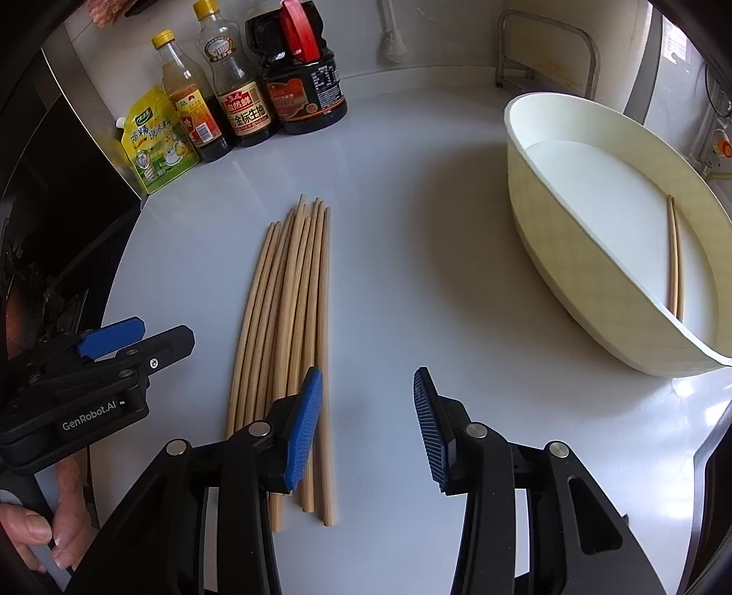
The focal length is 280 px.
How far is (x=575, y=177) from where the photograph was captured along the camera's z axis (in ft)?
0.603

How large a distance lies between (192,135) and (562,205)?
451 mm

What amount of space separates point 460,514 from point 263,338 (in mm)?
168

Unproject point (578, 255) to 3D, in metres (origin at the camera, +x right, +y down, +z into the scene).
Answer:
(0.105, -0.028, 0.110)

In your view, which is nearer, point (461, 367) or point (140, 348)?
point (140, 348)

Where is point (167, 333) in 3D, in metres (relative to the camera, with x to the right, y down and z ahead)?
(-0.112, 0.012, 0.128)

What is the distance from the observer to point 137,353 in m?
0.103

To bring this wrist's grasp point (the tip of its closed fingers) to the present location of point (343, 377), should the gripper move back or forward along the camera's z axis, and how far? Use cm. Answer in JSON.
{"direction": "forward", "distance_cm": 4.0}

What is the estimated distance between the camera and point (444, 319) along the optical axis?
0.175 meters

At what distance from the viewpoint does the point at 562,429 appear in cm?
12.9

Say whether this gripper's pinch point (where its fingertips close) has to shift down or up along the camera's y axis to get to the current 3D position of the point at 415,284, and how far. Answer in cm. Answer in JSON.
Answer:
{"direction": "up", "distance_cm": 5.5}

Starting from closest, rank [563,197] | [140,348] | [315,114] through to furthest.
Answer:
1. [140,348]
2. [563,197]
3. [315,114]

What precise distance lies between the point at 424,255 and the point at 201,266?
0.675 feet

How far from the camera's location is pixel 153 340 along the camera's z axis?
4.61 inches

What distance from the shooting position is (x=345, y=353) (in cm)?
17.6

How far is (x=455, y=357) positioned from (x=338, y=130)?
12.43 inches

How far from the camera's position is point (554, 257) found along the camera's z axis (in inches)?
5.31

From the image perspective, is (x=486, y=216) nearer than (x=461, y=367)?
No

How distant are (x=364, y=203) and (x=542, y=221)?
0.496ft

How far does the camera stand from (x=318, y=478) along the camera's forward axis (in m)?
0.141

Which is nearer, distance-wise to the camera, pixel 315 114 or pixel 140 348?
pixel 140 348

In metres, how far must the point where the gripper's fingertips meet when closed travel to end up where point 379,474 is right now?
0.056

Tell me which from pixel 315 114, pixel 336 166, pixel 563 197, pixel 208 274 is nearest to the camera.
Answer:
pixel 563 197

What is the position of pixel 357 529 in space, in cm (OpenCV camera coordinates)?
(-0.6, 12.4, 12.5)

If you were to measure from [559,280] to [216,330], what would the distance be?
9.68 inches

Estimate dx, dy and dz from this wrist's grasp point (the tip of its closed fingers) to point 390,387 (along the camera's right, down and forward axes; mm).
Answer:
(12, 8, 32)

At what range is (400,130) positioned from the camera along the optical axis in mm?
289
